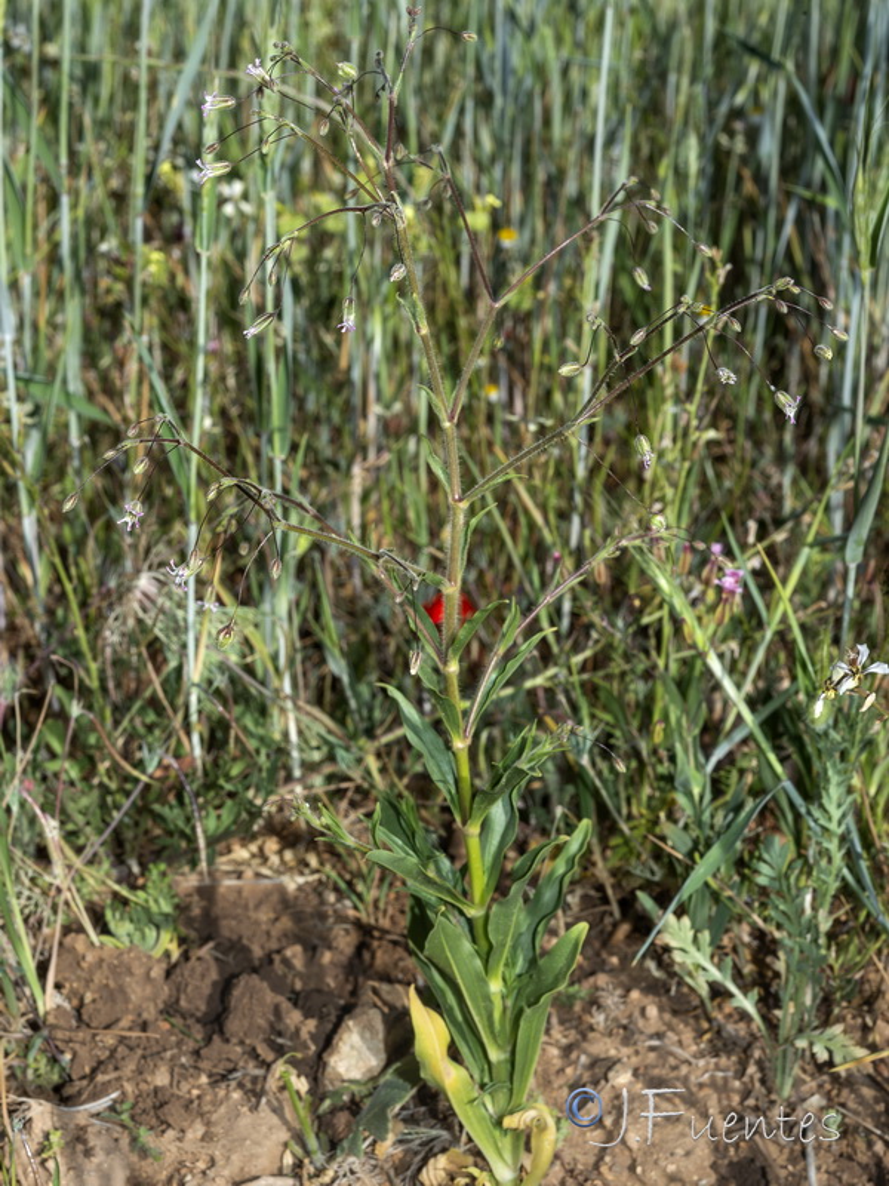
- Can you tell me whether the surface at [236, 915] or the green lanceolate leaf located at [541, 1004] is closer to the camera?
a: the green lanceolate leaf located at [541, 1004]
b: the surface at [236, 915]
- a
- Looking at this photo, what's the depth of the small rock located at [356, 1050]?
a: 80.7 cm
b: 40.9 cm
- a
- Where along the depth axis is the surface at [260, 994], counting from the camera?
a: 83.0 cm
b: 42.3 cm
- a
- What's the depth to the surface at [18, 608]?
a: 393.3 cm
b: 199.0 cm
c: 100.7 cm
- c
- Range to the surface at [842, 721]?
a: 77.7 cm
b: 22.0 cm
c: 41.3 cm
d: 145.9 cm
- a
- I'd like to know the distance between the small rock located at [356, 1050] and the green lanceolate leaf located at [541, 1004].
a: 33.4 cm
b: 7.9 cm
c: 12.8 cm
d: 20.7 cm
- c
- how far is it the surface at [842, 721] to the surface at [236, 915]
a: 53.0 cm
b: 31.0 cm
- b
